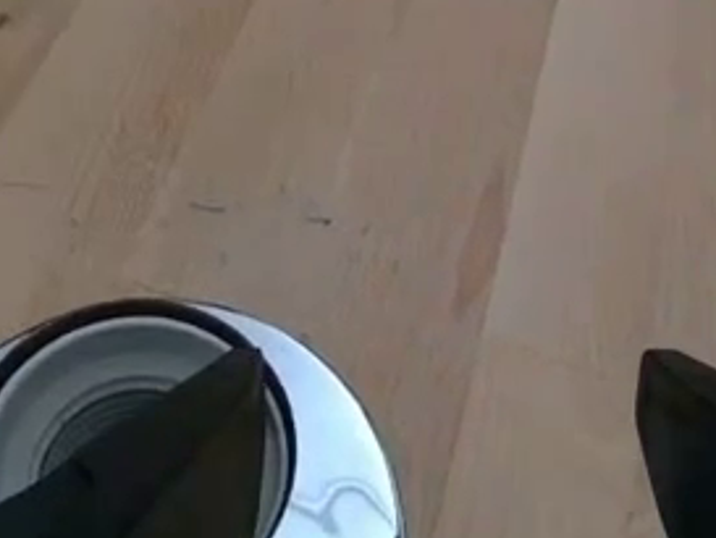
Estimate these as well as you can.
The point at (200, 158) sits 22.1 centimeters from the camera.
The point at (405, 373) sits 20.5 centimeters from the camera.
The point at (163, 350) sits 18.4 centimeters from the camera.
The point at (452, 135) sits 23.8 centimeters from the camera.
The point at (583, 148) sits 24.4 centimeters from the camera.
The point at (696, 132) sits 25.4 centimeters from the camera.
